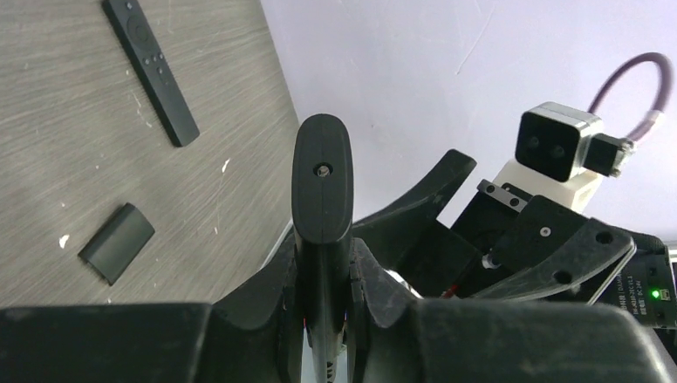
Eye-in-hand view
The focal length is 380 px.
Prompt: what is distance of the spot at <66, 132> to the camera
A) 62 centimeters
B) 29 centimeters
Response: B)

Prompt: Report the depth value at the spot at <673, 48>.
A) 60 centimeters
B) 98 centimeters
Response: A)

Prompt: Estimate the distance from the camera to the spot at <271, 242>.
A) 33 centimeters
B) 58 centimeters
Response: B)

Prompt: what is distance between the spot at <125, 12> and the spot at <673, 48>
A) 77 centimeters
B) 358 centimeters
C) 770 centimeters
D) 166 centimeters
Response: A)

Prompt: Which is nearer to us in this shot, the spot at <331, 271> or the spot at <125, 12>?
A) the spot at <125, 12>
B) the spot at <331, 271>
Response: B)

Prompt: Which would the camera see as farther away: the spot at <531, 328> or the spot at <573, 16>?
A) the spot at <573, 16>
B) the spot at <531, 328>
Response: A)

